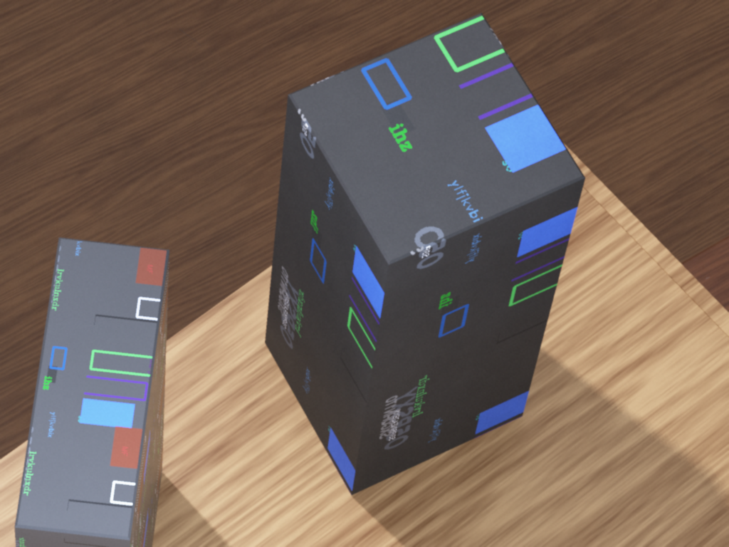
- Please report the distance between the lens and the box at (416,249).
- 1.05 metres
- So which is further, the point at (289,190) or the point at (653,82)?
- the point at (653,82)
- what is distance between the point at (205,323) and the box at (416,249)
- 0.21 metres
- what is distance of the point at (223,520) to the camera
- 1.20 metres
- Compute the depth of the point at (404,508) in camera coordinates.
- 1.21 metres
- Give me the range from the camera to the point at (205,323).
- 1.24 metres
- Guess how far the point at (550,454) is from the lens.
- 1.23 metres
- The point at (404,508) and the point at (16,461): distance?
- 0.15 metres
